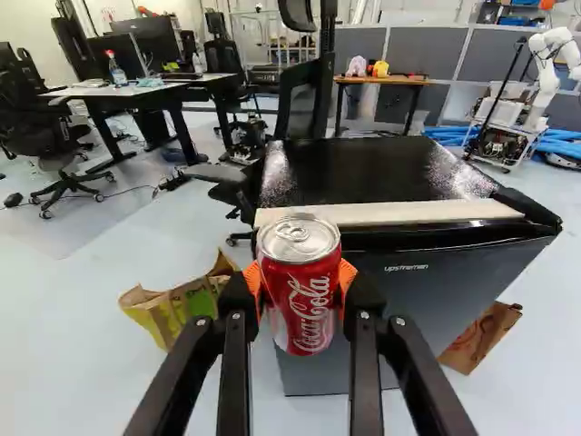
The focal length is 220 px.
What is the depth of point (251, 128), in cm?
229.8
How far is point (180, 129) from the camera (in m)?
1.852
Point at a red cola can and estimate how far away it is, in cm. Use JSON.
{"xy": [300, 245], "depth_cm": 13.9}
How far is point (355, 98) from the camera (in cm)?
301.7
